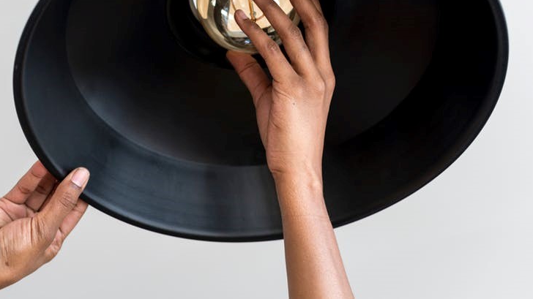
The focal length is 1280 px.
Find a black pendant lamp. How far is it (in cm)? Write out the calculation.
Location: (182, 85)
Opposite edges: (17, 92), (504, 26)
Apparent span = √((504 − 17)² + (92 − 26)²) = 491 px
True span ≈ 40.4 cm
Depth = focal length × true span ÷ apparent span = 1280 × 40.4 ÷ 491 = 105.3 cm
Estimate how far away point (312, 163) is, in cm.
110.9
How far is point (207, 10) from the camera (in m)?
1.14
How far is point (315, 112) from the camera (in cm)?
109.1
